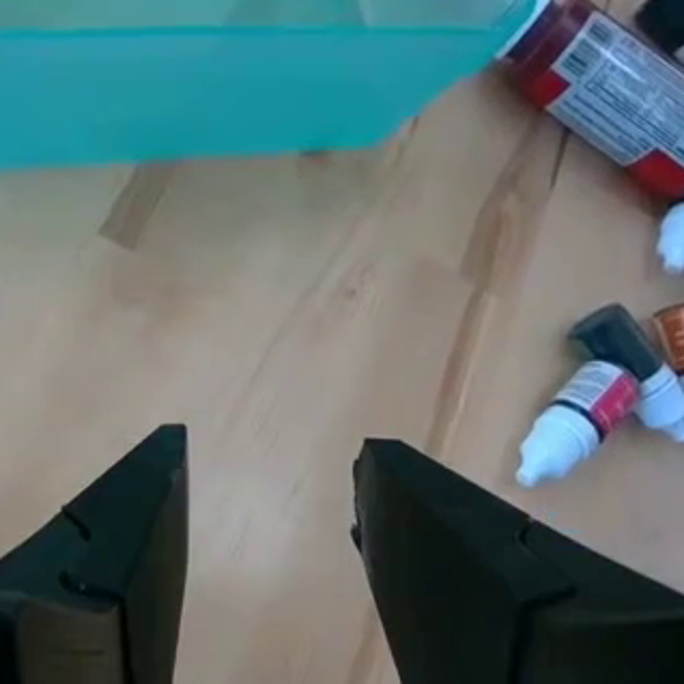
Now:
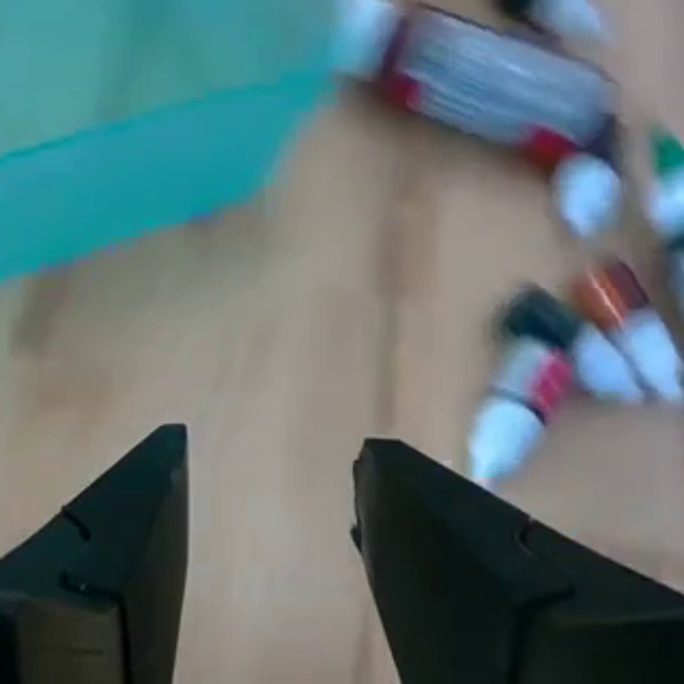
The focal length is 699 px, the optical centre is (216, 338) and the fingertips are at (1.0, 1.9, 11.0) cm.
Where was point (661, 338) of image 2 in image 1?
out of view
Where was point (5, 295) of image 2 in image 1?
[106, 178]
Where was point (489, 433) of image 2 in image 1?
[544, 440]
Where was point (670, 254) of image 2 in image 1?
out of view
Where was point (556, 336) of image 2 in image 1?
[628, 362]
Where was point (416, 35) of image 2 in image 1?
[569, 30]
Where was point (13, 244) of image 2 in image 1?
[121, 126]
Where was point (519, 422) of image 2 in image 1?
[577, 437]
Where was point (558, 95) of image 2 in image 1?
out of view
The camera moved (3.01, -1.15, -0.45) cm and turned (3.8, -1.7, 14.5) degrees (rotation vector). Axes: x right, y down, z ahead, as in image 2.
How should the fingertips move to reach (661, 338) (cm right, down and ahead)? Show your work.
In image 1: out of view, so can't triangulate
Depth by eye: about 22.2 cm
Right of the camera: about 14.3 cm
Down from the camera: about 0.0 cm
Offset = (right, down, depth) - fingertips = (14.3, 0.0, 22.2) - (1.0, 1.9, 11.0) = (13.3, -1.9, 11.2) cm
Between the fingers? no
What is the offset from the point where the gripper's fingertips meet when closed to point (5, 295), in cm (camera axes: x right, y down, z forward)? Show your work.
In image 1: (106, 178)
Lens distortion: small
With the camera's turn undone = (106, 178) rotated by (-3.8, 1.7, -14.5) degrees = (98, 256)
Shift in x = 98 - 5 = 93 px
Pixels from centre = 98 - 216 = -118 px
Depth = (focal length * move right - pixels from centre * move ahead) / shift = (699 * 3.01 - (-118) * (-0.45)) / 93 = (2103.99 - 53.1) / 93 = 2050.89 / 93 = 22.1 cm
Right of the camera = (x - centre x) * depth / focal length = (5 - 216) * 22.1 / 699 = -6.7 cm
Down from the camera = (y - centre y) * depth / focal length = (295 - 338) * 22.1 / 699 = -1.4 cm
Offset = (right, down, depth) - fingertips = (-6.7, -1.4, 22.1) - (1.0, 1.9, 11.0) = (-7.7, -3.3, 11.1) cm
Between the fingers? no
